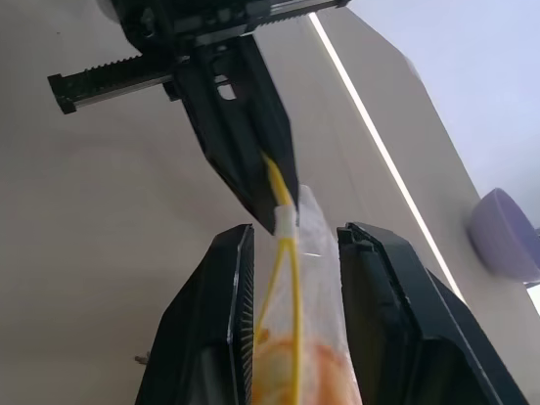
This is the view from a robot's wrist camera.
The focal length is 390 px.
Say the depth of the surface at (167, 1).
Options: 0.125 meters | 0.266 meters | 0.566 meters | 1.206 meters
0.125 meters

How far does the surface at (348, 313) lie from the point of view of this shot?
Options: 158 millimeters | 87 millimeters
87 millimeters

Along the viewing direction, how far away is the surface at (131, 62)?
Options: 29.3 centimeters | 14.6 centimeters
14.6 centimeters

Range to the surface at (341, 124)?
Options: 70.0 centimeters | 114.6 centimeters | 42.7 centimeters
42.7 centimeters

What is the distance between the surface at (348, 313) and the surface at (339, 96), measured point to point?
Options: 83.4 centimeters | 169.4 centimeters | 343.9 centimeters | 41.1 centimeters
41.1 centimeters

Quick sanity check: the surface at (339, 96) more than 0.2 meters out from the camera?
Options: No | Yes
Yes

